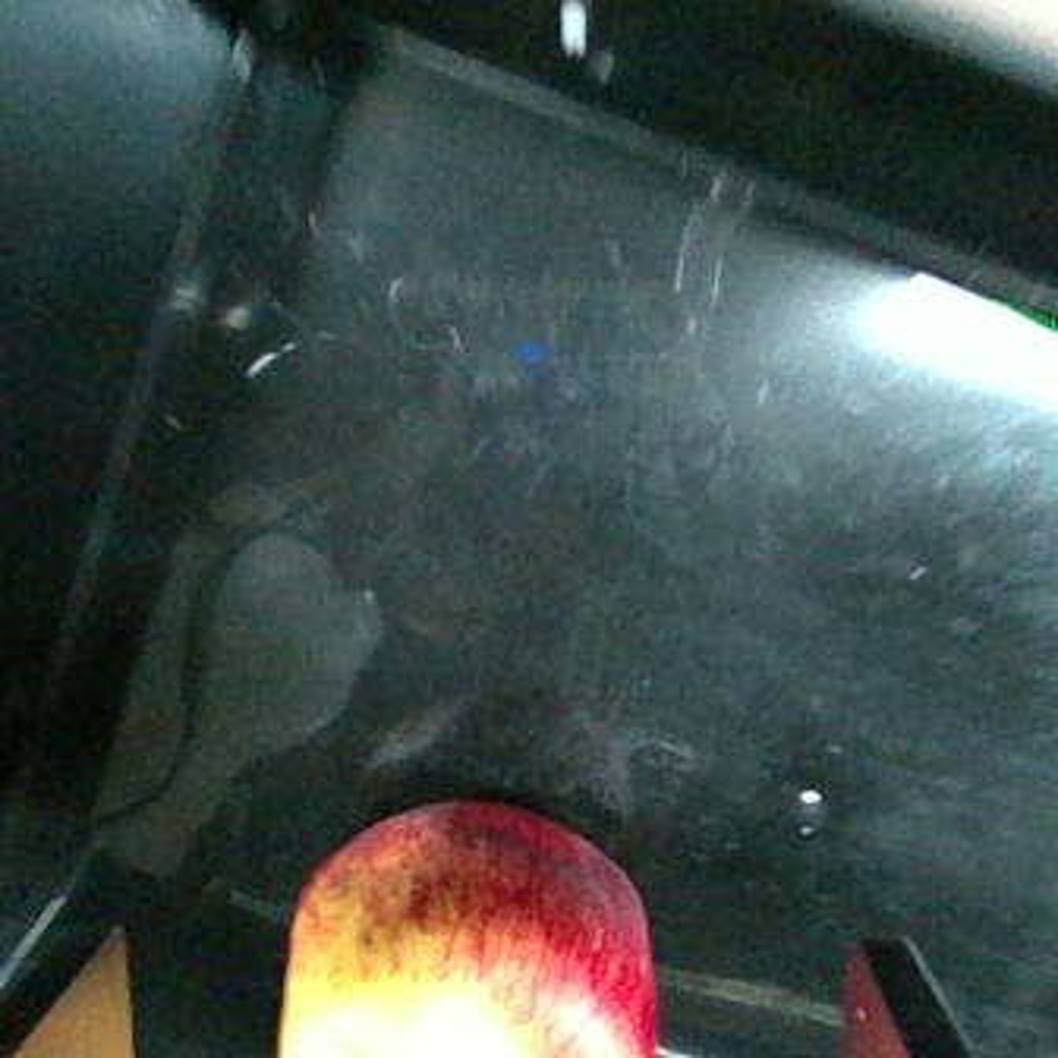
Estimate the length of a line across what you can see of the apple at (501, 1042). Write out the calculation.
Real span ≈ 6.0 cm
Edges: (278, 1042), (656, 1042)
Apparent span = 656 - 278 = 378 px
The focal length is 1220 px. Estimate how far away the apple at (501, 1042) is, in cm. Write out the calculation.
Depth = focal length × real span / apparent span = 1220 × 6.0 / 378 = 19.4 cm
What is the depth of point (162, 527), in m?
0.23
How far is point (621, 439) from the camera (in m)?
0.23
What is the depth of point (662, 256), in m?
0.22
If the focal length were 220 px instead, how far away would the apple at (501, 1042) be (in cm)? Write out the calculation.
Depth = focal length × real span / apparent span = 220 × 6.0 / 378 = 3.5 cm
